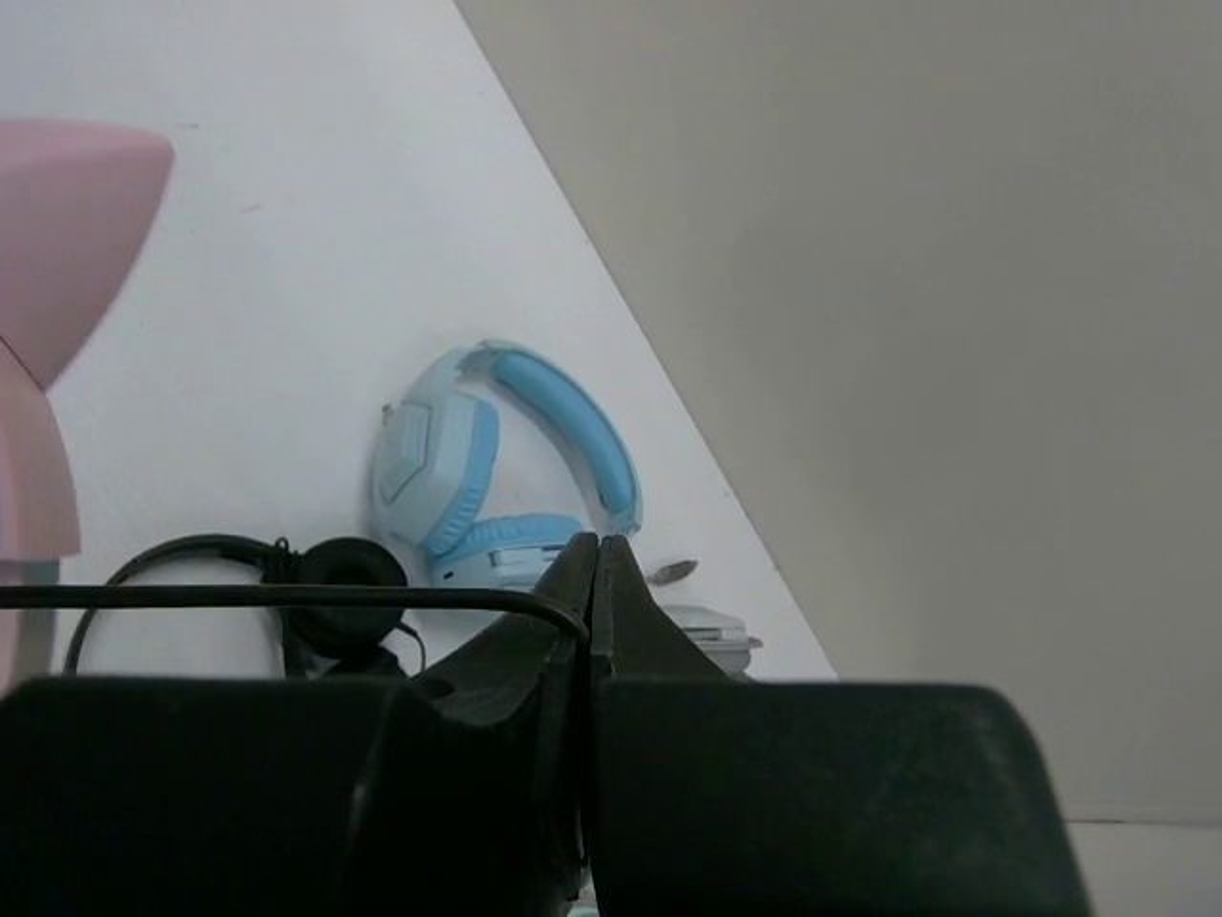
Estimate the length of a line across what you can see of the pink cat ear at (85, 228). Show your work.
Physical size ≈ 3.8 cm
Edges: (85, 125), (85, 341)
Apparent size = 341 - 125 = 216 px
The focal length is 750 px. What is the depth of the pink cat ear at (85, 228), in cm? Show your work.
Distance = focal length * physical size / apparent size = 750 * 3.8 / 216 = 13.2 cm
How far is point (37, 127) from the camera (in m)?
0.128
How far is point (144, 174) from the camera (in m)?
0.135
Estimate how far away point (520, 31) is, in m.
0.692
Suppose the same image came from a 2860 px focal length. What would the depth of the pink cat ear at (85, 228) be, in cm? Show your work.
Distance = focal length * physical size / apparent size = 2860 * 3.8 / 216 = 50.3 cm
